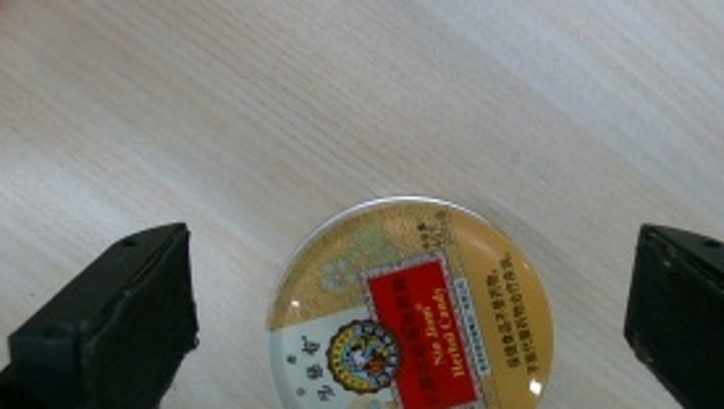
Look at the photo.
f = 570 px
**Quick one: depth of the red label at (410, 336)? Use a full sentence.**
From the lens, the red label at (410, 336) is about 13.7 cm away.

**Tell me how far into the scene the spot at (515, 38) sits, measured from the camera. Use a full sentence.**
The image puts the spot at (515, 38) at a depth of 15.9 cm.

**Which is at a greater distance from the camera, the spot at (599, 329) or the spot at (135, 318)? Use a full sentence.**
Of the spot at (599, 329) and the spot at (135, 318), the one with the larger depth is the spot at (599, 329).

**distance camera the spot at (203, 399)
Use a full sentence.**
The range from the camera to the spot at (203, 399) is 16.2 cm.

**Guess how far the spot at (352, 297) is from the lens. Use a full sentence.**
As far as I can tell, the spot at (352, 297) is 13.6 cm from the camera.

